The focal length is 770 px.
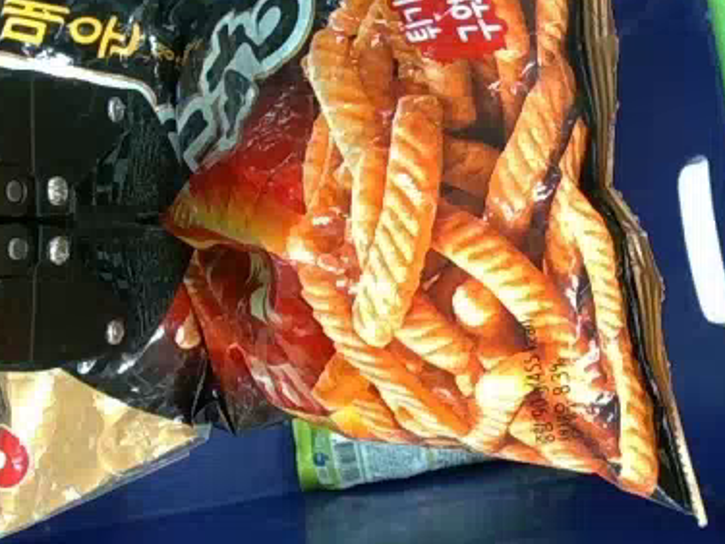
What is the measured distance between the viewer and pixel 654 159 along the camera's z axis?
15.1 cm

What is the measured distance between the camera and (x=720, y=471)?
14.2 centimetres

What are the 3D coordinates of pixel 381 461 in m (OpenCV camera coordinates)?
(0.006, 0.049, 0.203)

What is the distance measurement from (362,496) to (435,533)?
4.5 cm

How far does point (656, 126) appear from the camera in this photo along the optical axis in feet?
0.487

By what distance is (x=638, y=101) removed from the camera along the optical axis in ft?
0.504

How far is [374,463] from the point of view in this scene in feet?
0.666

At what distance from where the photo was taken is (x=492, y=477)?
0.640 feet

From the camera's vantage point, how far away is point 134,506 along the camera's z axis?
0.695 ft

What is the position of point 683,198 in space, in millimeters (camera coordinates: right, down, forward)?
(63, -14, 143)

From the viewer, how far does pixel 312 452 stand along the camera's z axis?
0.211m

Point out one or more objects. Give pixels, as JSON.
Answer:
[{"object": "snack bag", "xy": [437, 181]}]
